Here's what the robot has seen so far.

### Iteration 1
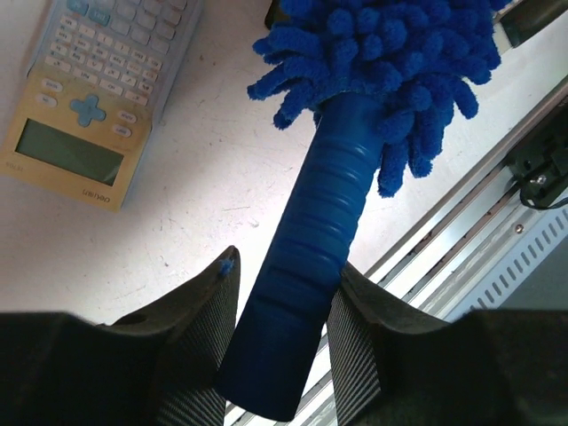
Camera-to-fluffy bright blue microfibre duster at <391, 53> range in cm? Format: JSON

{"estimate_cm": 12.3}

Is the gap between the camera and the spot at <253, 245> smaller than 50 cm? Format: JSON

{"estimate": true}

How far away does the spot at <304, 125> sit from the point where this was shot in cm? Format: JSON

{"estimate_cm": 27.9}

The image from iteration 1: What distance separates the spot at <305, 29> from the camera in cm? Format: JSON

{"estimate_cm": 13.0}

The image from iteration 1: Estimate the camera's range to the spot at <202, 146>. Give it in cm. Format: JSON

{"estimate_cm": 26.0}


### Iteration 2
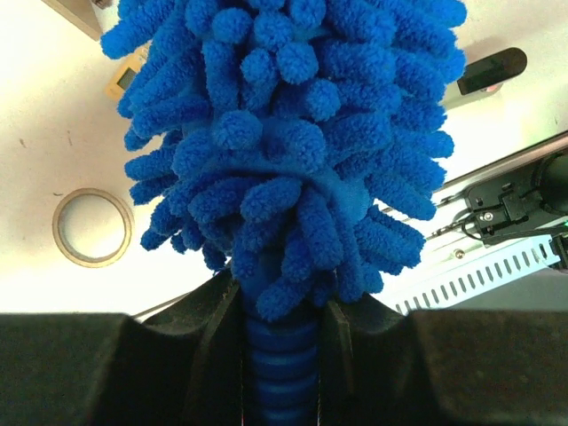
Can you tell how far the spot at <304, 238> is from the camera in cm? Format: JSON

{"estimate_cm": 9.3}

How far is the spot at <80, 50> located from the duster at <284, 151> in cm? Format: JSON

{"estimate_cm": 41.2}

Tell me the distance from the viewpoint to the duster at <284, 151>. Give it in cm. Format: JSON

{"estimate_cm": 9.1}

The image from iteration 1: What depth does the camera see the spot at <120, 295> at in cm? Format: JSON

{"estimate_cm": 25.6}

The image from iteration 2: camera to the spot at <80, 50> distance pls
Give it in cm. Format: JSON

{"estimate_cm": 38.9}

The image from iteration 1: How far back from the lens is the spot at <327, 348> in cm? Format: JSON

{"estimate_cm": 30.8}

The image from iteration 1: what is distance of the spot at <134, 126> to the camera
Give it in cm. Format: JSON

{"estimate_cm": 23.2}

